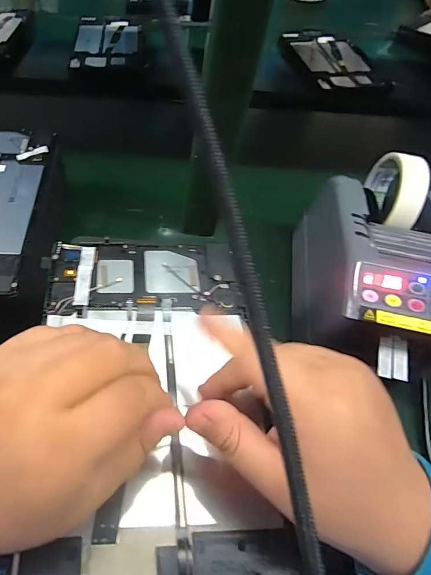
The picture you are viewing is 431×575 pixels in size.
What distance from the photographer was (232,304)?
28.3 cm

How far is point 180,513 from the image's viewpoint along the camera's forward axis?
0.21m

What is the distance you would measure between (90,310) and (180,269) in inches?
3.08

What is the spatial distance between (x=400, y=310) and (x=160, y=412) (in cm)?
22.8

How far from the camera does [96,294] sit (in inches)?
10.34

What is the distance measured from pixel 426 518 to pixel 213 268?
184mm

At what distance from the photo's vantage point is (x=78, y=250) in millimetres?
278

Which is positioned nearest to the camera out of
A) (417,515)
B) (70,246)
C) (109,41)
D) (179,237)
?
(417,515)

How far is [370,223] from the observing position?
366 mm

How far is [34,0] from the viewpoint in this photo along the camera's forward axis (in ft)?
2.93

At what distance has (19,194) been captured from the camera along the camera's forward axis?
352mm

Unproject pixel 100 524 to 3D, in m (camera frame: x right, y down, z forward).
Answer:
(-0.064, 0.125, 0.195)

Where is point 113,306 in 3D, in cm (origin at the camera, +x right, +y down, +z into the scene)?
(-7.9, 1.3, 26.1)

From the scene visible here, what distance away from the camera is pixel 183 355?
256 mm

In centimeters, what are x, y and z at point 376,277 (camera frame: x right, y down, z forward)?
(11.9, -1.0, 32.4)

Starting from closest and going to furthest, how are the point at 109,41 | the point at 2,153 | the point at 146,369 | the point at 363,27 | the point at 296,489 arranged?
the point at 296,489, the point at 146,369, the point at 2,153, the point at 109,41, the point at 363,27

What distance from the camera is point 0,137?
0.39 meters

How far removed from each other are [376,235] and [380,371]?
0.12 meters

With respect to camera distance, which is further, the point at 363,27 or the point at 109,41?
the point at 363,27

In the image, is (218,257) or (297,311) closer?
(218,257)

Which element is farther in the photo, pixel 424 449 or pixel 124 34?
pixel 124 34

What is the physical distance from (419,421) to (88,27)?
0.92 meters

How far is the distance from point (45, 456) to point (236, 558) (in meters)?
0.13
